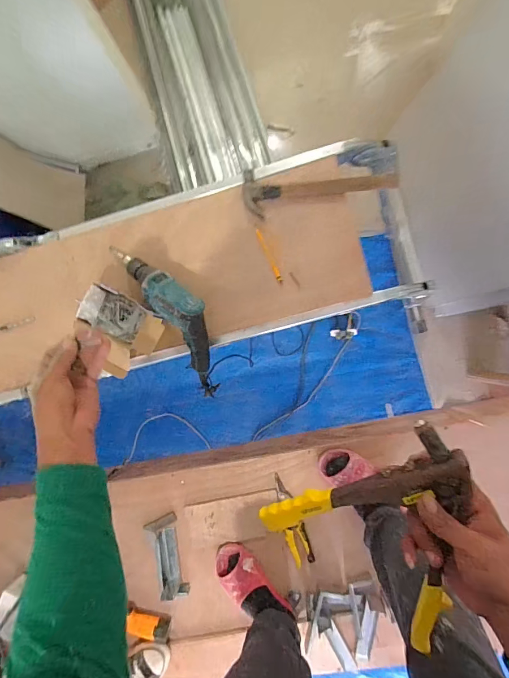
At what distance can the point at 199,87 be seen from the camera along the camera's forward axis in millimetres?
1737

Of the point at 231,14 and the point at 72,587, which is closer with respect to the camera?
the point at 72,587

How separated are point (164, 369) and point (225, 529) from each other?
917mm

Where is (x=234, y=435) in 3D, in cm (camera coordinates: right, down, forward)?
(-9.5, 47.1, 179.7)

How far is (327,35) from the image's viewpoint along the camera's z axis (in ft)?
5.682

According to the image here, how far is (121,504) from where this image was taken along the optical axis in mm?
1078

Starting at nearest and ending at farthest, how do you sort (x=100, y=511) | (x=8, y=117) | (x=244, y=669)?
1. (x=100, y=511)
2. (x=244, y=669)
3. (x=8, y=117)

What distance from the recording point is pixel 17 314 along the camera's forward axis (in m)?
0.857

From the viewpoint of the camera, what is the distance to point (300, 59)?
1809mm

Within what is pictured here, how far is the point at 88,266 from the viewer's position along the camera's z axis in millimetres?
827

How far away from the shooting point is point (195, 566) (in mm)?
1061

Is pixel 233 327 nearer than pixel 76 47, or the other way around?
pixel 233 327

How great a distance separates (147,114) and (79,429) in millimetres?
1790

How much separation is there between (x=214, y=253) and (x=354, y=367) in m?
1.148

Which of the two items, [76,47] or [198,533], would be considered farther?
[76,47]

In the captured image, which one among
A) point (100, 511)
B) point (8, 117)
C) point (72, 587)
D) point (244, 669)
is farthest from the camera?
point (8, 117)

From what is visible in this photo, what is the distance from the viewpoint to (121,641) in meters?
0.363

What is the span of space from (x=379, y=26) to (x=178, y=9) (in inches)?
37.52

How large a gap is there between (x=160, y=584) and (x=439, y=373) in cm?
146.6

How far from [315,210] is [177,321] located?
0.365 metres

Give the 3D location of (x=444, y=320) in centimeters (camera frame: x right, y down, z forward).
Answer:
(88.9, -8.6, 172.8)

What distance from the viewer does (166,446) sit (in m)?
1.759

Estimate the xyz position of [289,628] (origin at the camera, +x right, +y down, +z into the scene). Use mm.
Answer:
(83, 682, 871)
